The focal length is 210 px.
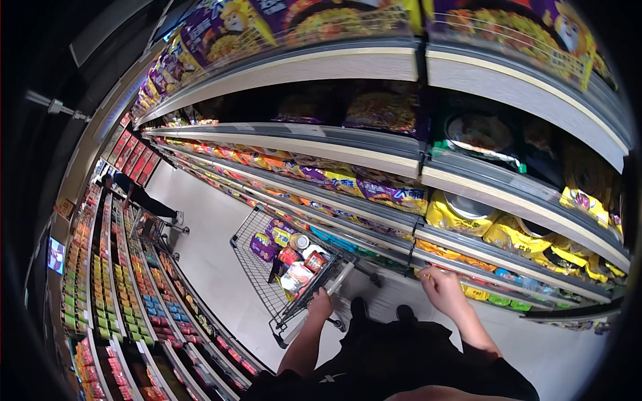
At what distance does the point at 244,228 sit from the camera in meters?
1.287

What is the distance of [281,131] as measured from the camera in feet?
1.503

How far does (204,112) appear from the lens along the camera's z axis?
2.152 feet

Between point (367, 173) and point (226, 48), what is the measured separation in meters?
0.425

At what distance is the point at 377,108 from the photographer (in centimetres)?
32.7

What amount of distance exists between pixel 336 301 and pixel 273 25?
1.679 meters

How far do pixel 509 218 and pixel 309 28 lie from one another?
0.545 m

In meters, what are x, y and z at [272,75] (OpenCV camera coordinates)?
(-0.077, -0.191, 0.260)

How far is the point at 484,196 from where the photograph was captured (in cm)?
25.5

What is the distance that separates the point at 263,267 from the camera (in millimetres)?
1296

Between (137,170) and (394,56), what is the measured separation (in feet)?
17.560

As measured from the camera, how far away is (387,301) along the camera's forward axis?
1359mm

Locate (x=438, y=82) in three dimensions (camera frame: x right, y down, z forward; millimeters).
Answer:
(114, -119, 155)

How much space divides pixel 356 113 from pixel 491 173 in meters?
0.264

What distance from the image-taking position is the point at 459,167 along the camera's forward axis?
0.280 metres

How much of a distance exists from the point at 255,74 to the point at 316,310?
670 mm

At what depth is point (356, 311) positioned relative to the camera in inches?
54.92

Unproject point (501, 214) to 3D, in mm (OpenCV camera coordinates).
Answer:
(421, 30, 349)
